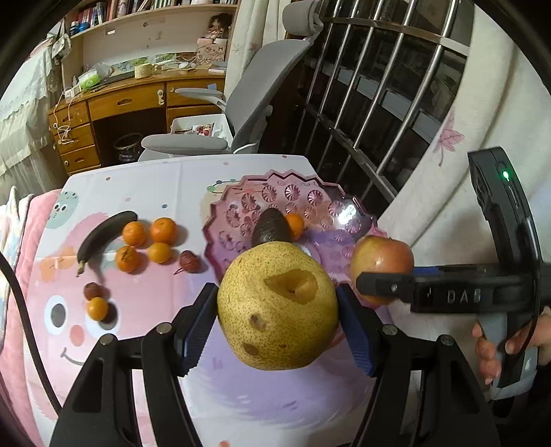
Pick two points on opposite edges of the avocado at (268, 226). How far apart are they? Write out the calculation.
Actual span: about 4.9 cm
Opposite edges: (254, 228), (288, 224)
Span in the image = sqrt((288 - 254)^2 + (228 - 224)^2) = 34 px
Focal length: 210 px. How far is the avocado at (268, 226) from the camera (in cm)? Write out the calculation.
Distance from the camera = focal length * actual span / span in the image = 210 * 4.9 / 34 = 30.3 cm
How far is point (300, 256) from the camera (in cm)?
11.3
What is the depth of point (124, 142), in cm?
116.7
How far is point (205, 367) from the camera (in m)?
0.216
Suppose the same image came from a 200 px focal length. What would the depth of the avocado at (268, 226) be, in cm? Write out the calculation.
Distance from the camera = focal length * actual span / span in the image = 200 * 4.9 / 34 = 28.8 cm
